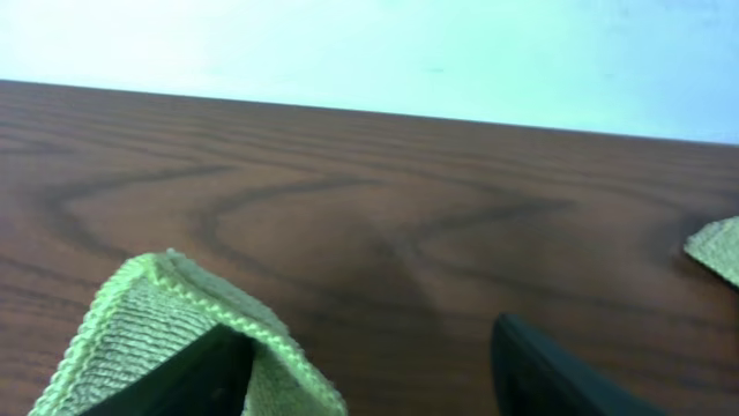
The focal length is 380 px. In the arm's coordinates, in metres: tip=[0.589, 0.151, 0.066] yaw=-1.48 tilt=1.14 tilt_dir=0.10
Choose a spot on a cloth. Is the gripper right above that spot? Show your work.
Cloth: pixel (711, 247)
Where the gripper would land: (368, 409)
Offset right in the image ≈ 0.164 m
Offset up in the image ≈ 0.066 m
Image right, in the arm's axes = (cos(yaw), sin(yaw)) = (cos(-1.48), sin(-1.48)) = (0.091, -0.996)
Image up, in the arm's axes = (-sin(yaw), cos(yaw)) = (0.996, 0.091)
Move = offset right × image right + offset up × image up = 0.164 × (0.091, -0.996) + 0.066 × (0.996, 0.091) = (0.081, -0.157) m
New position = tip + move = (0.589, 0.151) + (0.081, -0.157) = (0.670, -0.006) m
Distance to move = √(0.081² + (-0.157)²) = 0.177 m
Lined up (within 0.02 m)? 0.177 ≥ 0.02, so no
